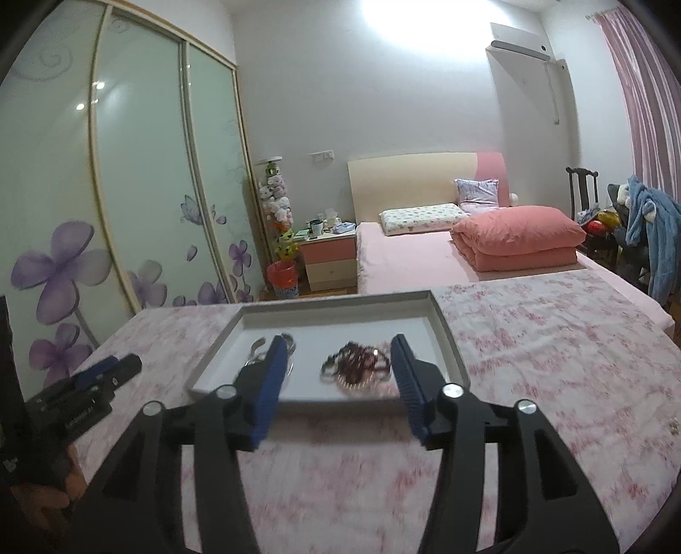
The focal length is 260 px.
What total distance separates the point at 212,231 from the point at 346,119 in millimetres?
1447

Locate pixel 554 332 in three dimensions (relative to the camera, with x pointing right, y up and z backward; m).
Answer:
(0.314, -0.079, -0.279)

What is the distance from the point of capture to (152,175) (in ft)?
3.339

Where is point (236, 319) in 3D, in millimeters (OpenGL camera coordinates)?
(-176, -70, -418)

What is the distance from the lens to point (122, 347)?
41.5 cm

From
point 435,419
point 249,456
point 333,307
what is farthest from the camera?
point 333,307

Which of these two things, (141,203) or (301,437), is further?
(141,203)

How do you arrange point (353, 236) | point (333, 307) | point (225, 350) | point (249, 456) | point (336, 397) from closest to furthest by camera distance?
point (249, 456), point (336, 397), point (225, 350), point (333, 307), point (353, 236)

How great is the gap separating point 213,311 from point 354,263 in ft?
5.380

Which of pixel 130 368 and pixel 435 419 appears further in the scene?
pixel 130 368

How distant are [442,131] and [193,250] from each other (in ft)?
7.143

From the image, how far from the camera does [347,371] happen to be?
0.298 meters

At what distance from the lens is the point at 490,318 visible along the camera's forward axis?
1.146 ft

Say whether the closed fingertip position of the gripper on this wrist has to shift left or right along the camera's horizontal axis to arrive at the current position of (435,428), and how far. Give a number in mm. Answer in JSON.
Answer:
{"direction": "right", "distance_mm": 28}

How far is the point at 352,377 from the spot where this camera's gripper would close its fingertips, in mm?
179

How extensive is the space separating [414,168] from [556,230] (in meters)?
1.356

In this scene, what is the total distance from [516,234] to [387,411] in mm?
1167

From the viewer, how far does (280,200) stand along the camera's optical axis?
210.0 centimetres

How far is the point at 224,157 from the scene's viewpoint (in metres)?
1.729

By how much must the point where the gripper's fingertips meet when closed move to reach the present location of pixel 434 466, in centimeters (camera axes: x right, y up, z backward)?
(8.1, -12.6, -4.3)

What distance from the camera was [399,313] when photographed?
40.2cm

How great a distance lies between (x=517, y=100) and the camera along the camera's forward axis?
167.0 centimetres

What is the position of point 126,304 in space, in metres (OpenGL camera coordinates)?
(-0.873, -0.107, -0.808)

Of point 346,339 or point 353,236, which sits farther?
point 353,236

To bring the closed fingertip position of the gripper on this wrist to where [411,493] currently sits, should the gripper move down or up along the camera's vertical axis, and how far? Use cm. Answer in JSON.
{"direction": "down", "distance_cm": 13.9}

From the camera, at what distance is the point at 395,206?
2.157m

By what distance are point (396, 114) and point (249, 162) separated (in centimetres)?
138.3
